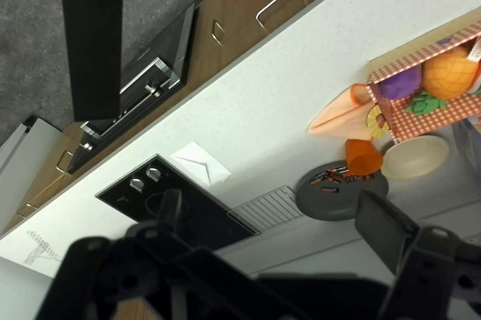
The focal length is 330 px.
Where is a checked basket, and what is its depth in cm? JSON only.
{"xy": [434, 120], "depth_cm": 66.5}
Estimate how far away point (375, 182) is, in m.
0.91
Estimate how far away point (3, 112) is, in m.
2.01
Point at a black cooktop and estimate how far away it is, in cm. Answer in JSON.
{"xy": [202, 218], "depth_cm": 112.6}
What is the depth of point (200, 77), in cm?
85.8
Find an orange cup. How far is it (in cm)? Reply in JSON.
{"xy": [362, 157], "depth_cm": 77.1}
